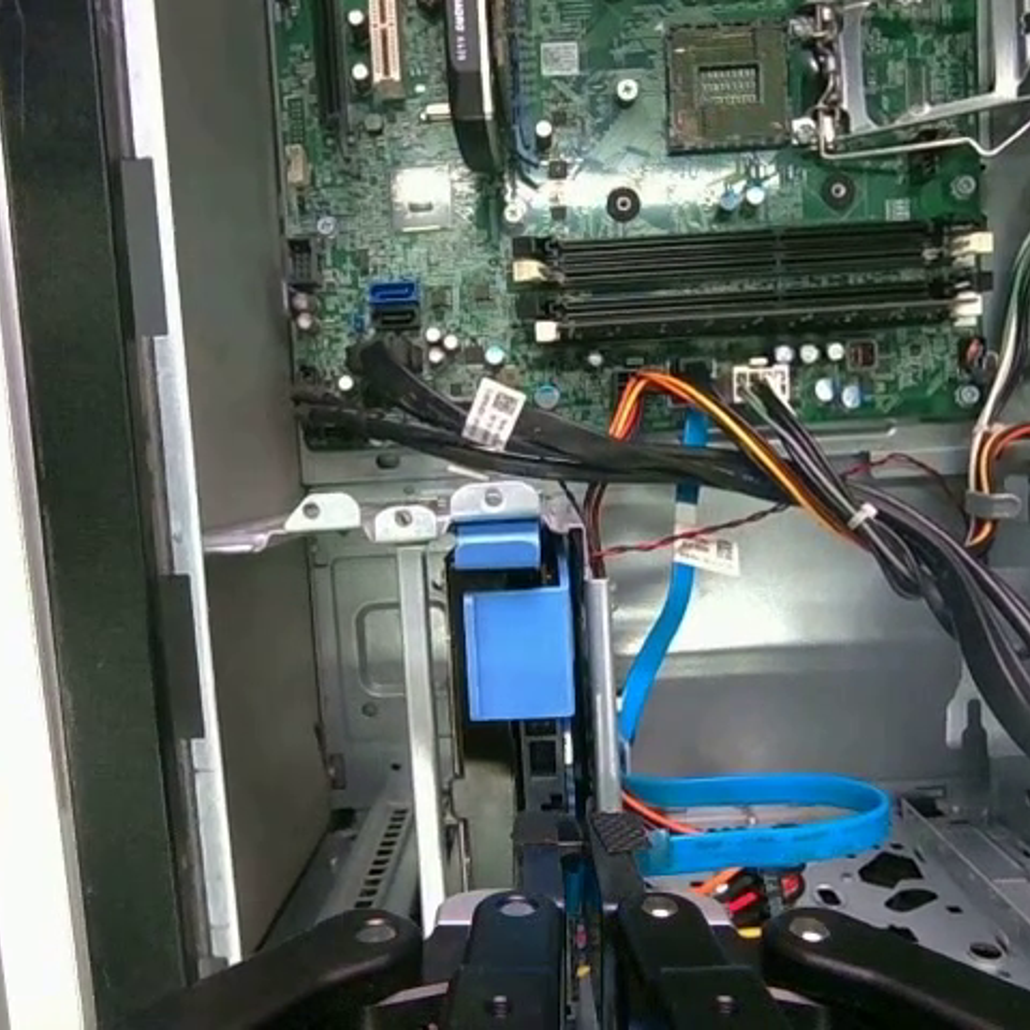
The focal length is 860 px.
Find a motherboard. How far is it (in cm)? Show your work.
Location: (550, 194)
Edges: (286, 212), (981, 212)
Apparent size = 981 - 286 = 695 px
Actual size ≈ 24.5 cm
Distance = focal length * actual size / apparent size = 860 * 24.5 / 695 = 30.3 cm
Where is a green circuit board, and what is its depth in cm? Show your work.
Location: (649, 95)
Edges: (286, 212), (981, 212)
Apparent size = 981 - 286 = 695 px
Actual size ≈ 24.5 cm
Distance = focal length * actual size / apparent size = 860 * 24.5 / 695 = 30.3 cm
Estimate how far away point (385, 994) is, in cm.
10.1
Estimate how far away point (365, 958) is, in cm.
10.1
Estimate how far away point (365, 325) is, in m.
0.30
